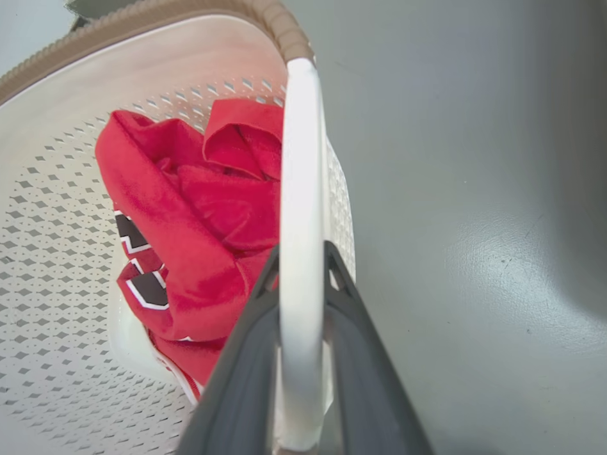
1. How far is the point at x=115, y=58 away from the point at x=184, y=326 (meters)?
I'd say 0.151 meters.
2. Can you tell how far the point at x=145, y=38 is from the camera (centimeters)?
It's 15.0 centimeters away.
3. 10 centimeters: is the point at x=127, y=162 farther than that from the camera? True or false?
true
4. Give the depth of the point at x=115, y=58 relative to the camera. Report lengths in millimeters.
Maybe 162 millimeters.
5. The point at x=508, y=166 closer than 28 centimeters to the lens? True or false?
true
